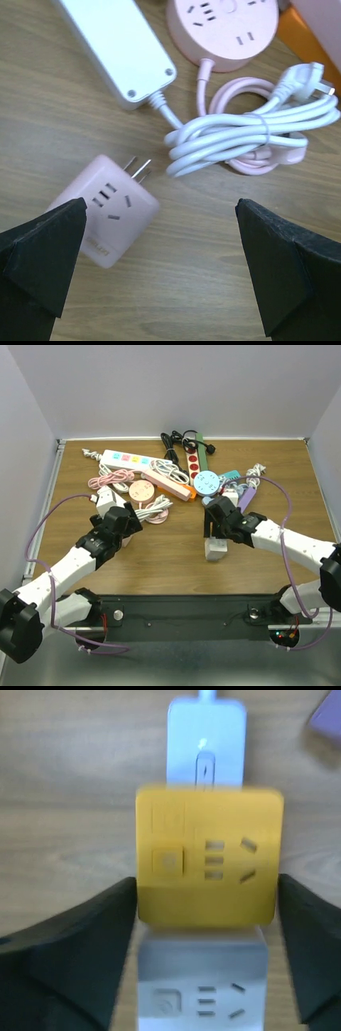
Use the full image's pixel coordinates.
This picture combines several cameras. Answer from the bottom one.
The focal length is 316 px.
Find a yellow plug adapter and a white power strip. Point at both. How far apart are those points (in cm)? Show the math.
Yellow plug adapter: at (209, 832), depth ≈ 12.8 cm
White power strip: at (206, 732), depth ≈ 17.6 cm
Difference in the image plane ≈ 5.7 cm
Depth difference = 17.6 - 12.8 = 4.8 cm
Straight-line distance = √(difference in the image plane² + depth difference²) = √(5.7² + 4.8²) = 7.5 cm
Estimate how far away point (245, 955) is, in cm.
13.2
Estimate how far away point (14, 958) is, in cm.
6.2
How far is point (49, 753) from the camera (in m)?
0.213
